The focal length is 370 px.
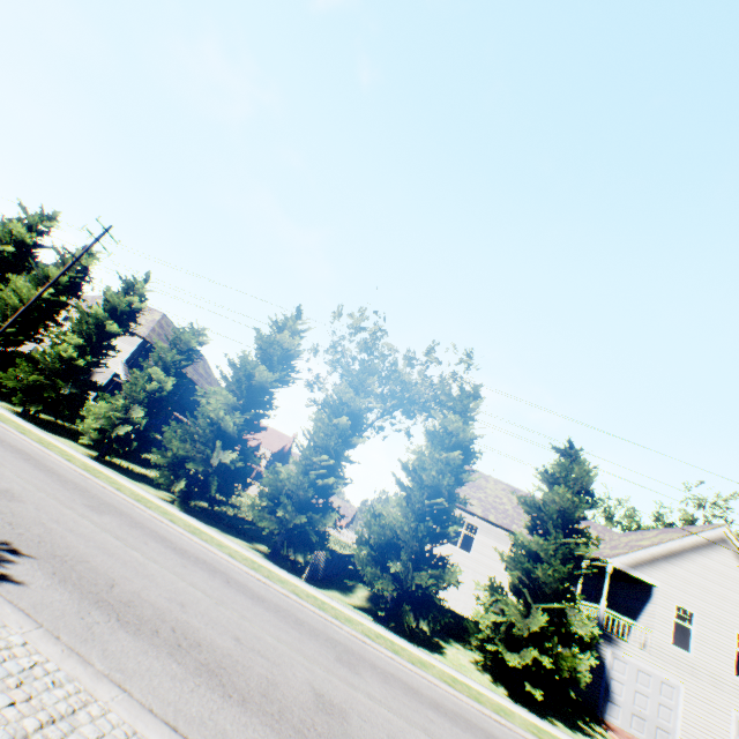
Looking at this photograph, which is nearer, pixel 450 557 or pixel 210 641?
pixel 210 641

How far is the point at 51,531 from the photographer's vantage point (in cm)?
731

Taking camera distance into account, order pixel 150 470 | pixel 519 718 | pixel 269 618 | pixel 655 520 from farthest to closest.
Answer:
pixel 655 520 → pixel 150 470 → pixel 519 718 → pixel 269 618

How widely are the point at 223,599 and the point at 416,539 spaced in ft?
31.2

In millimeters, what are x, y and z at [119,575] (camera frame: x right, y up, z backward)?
(-4702, -3876, -6949)

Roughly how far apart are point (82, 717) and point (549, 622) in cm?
1660

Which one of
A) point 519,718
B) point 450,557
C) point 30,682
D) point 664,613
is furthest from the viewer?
point 450,557

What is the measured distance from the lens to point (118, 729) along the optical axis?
11.6 ft

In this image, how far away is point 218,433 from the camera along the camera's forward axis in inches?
755

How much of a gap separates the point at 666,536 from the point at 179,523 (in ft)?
84.7

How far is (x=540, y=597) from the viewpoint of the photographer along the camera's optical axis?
15078mm

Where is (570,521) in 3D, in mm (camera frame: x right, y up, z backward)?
(8981, -6768, -16469)

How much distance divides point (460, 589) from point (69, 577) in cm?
2396

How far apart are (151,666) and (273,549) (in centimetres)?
1311

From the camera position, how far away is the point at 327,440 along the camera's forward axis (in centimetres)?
1781

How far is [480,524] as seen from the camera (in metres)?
25.9

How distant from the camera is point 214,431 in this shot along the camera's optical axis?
1908 centimetres

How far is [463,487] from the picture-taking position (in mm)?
28859

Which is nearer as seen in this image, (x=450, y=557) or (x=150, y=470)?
(x=150, y=470)

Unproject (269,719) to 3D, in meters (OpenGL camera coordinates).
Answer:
(-1.34, -4.70, -4.95)

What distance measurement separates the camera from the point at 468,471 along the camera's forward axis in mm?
18391

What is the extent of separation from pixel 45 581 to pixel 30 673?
2.30 m

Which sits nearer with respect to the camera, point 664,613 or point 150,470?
point 664,613
